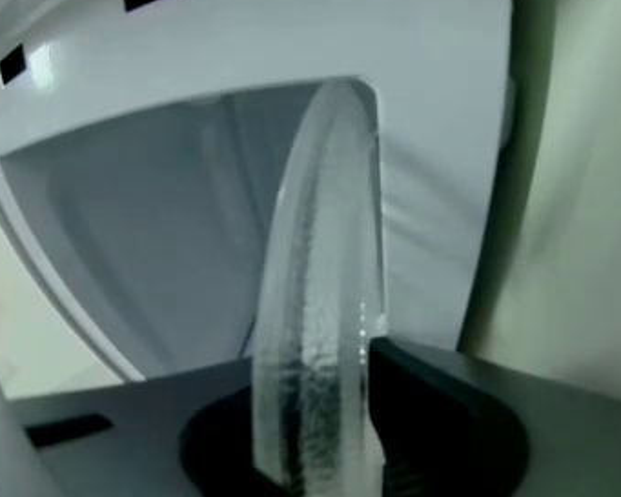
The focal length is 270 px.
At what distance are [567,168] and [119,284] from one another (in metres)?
0.249

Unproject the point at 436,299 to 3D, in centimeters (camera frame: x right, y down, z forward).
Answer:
(4.5, 2.0, 9.4)

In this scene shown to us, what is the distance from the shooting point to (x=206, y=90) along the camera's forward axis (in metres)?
0.075

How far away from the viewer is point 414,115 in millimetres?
55

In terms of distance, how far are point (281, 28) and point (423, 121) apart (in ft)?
0.128

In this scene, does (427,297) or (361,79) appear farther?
(427,297)

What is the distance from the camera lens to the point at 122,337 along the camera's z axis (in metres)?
0.182

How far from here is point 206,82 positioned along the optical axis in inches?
2.91

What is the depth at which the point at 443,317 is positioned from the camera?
104 millimetres

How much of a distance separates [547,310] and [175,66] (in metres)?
0.142

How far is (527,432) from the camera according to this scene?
0.131 feet

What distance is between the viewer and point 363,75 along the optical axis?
0.063 metres

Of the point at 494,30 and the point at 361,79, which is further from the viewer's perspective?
the point at 361,79

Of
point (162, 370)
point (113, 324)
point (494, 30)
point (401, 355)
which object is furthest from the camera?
point (162, 370)

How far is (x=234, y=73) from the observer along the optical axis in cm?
6.7

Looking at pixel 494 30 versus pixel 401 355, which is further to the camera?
pixel 401 355

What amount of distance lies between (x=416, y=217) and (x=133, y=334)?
21.4 cm

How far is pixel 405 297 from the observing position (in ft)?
0.311

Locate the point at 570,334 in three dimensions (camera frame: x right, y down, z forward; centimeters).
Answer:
(7.7, 3.0, 6.1)

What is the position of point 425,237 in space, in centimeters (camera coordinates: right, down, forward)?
(3.4, -0.3, 7.8)

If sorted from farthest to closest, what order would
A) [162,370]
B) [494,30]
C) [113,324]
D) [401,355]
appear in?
[162,370]
[113,324]
[401,355]
[494,30]

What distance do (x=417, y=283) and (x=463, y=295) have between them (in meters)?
0.021

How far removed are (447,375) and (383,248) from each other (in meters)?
0.041
